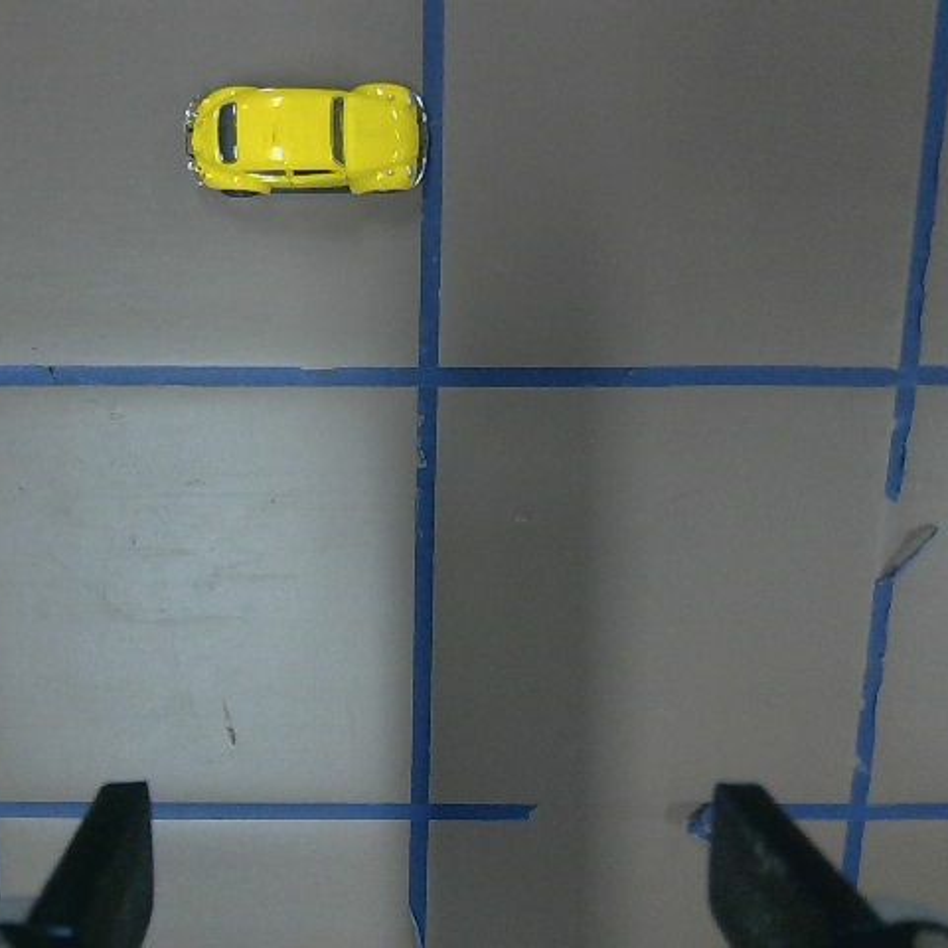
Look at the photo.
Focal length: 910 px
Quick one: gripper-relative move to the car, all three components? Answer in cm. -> About 5.8 centimetres to the left, 18.4 centimetres up and 27.7 centimetres forward.
